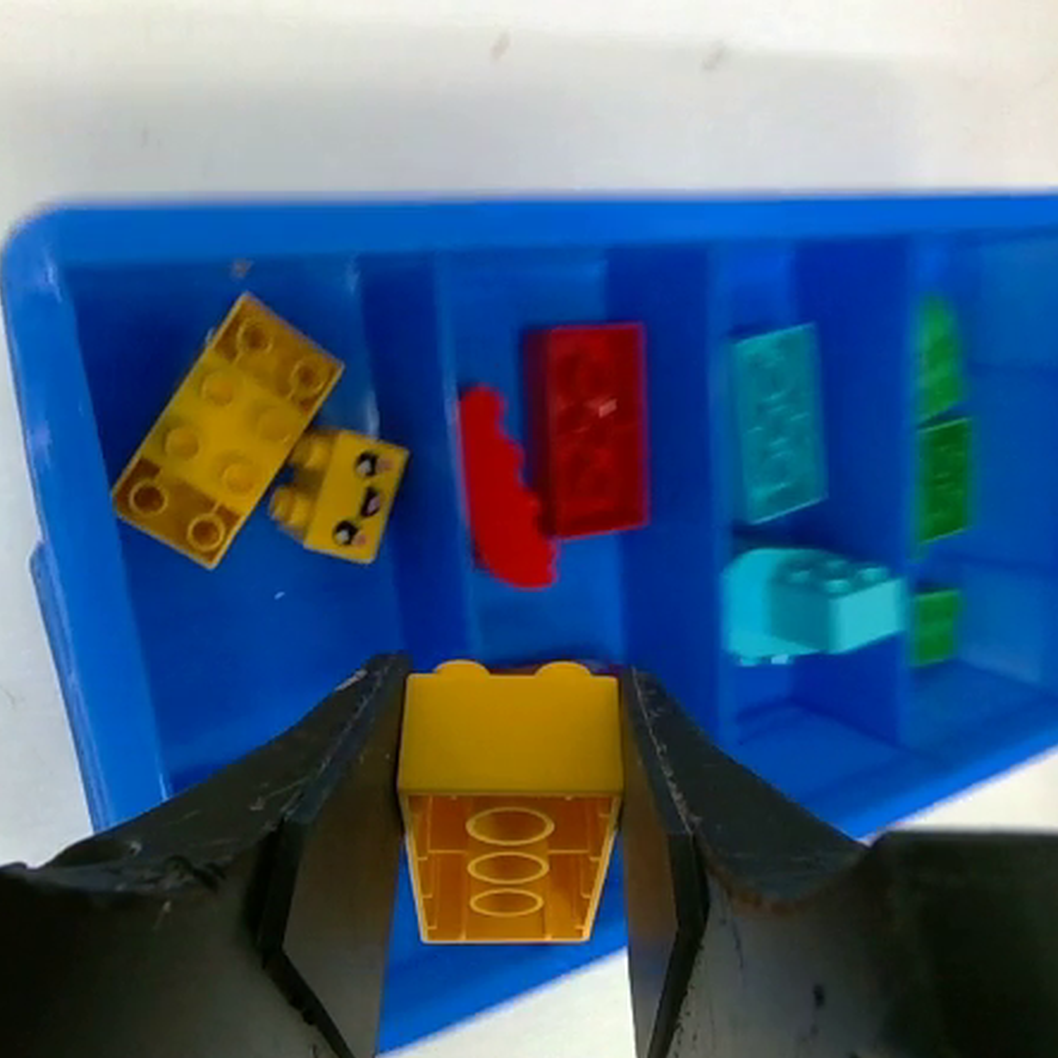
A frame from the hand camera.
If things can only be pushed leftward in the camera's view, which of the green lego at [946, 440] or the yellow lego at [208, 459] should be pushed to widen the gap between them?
the yellow lego

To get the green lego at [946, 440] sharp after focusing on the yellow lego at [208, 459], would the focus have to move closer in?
no

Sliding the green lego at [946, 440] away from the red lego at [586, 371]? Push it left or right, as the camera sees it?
right

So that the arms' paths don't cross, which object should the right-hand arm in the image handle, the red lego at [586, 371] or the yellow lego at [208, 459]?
the red lego

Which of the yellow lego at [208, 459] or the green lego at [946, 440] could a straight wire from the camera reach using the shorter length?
the yellow lego

